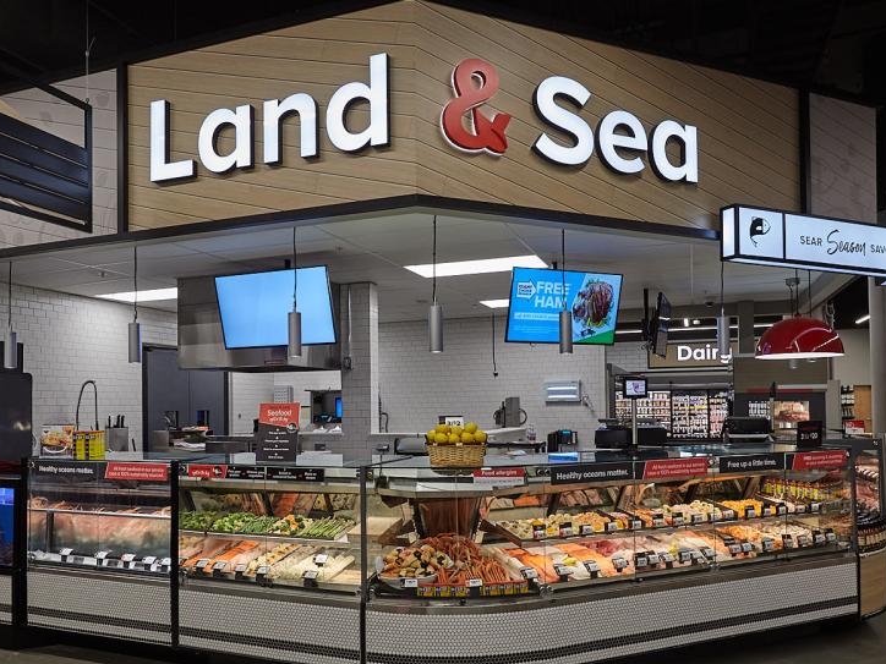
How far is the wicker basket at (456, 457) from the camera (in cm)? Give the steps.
Endpoints: (428, 456), (484, 456)
Actual span ≈ 31.2 cm
Span in the image = 484 - 428 = 56 px
Focal length ≈ 720 px
Distance = focal length * actual span / span in the image = 720 * 31.2 / 56 = 401.1 cm
